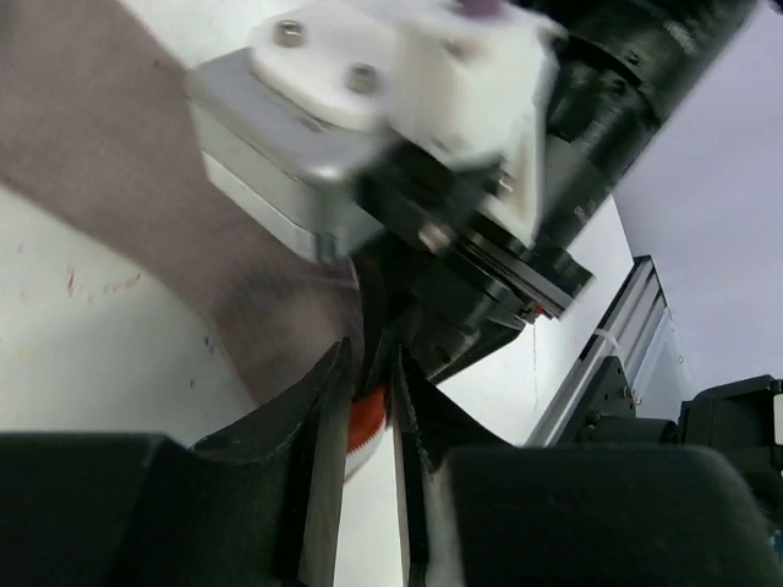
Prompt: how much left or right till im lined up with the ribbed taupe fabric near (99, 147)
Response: 99 millimeters to the left

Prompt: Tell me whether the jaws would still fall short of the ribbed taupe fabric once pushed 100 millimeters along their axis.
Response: no

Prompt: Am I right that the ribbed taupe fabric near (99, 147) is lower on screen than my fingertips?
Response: no

